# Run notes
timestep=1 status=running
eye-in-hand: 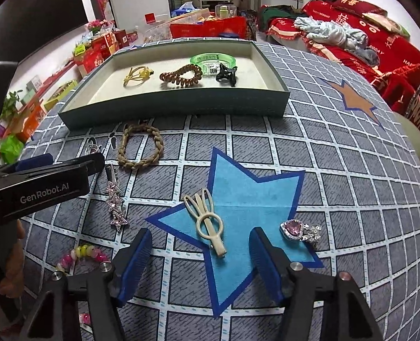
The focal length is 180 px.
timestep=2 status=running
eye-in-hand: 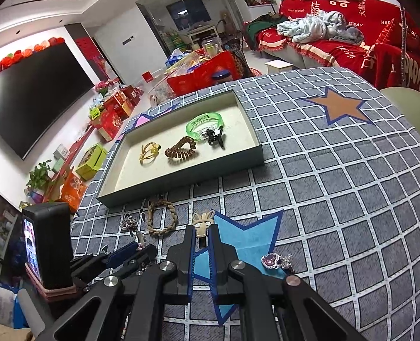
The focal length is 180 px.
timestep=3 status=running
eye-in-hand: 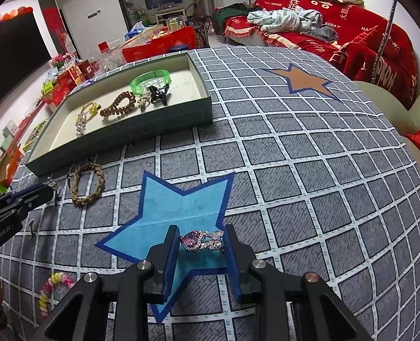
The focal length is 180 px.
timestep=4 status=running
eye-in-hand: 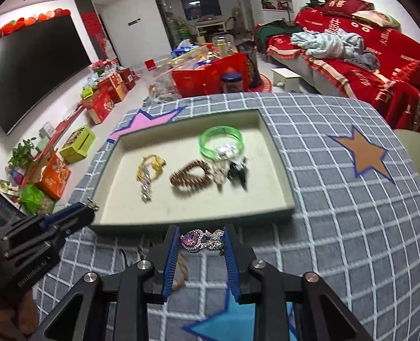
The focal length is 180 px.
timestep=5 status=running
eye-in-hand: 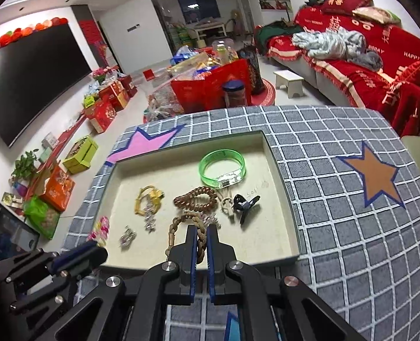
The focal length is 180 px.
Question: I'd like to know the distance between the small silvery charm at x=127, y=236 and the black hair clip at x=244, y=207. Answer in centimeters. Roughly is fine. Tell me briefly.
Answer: About 18 centimetres.

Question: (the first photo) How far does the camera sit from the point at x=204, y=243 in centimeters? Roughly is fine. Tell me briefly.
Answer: 12 centimetres from the camera.

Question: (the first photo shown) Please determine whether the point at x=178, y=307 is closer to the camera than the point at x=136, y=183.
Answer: Yes

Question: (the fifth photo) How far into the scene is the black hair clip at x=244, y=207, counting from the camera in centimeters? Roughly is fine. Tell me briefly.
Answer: Depth: 22 centimetres.

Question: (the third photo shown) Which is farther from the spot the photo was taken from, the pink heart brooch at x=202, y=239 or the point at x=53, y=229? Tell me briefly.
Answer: Farther: the point at x=53, y=229

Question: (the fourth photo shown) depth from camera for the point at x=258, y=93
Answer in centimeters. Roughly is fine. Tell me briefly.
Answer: 42 centimetres from the camera.

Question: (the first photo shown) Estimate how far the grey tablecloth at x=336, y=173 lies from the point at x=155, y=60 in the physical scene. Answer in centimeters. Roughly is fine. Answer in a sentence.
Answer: My estimate is 36 centimetres.

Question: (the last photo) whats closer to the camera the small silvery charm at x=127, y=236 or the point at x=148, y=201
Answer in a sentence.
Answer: It's the small silvery charm at x=127, y=236.

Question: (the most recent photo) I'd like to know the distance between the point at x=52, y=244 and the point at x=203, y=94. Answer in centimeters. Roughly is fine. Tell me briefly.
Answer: Just about 149 centimetres.

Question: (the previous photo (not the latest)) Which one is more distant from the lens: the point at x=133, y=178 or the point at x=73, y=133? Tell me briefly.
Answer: Farther: the point at x=73, y=133

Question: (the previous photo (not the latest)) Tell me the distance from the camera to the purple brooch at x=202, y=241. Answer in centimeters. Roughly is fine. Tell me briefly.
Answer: Depth: 12 centimetres.

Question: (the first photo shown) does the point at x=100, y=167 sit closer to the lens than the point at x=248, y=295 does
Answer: No

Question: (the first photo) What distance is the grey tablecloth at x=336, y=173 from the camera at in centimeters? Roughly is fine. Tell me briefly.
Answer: Roughly 15 centimetres from the viewpoint.

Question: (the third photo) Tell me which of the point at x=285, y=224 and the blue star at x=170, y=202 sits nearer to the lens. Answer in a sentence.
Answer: The point at x=285, y=224 is the nearer one.

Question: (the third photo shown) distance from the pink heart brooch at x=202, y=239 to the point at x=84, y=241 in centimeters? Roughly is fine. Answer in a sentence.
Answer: That's roughly 12 centimetres.

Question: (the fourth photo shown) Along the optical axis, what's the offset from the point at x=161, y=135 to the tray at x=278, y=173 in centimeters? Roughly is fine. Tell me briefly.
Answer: Looks like -10 centimetres.

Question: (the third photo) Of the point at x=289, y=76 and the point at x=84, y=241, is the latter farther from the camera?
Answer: No

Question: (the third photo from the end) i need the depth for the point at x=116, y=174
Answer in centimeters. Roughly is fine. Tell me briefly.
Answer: 17 centimetres from the camera.

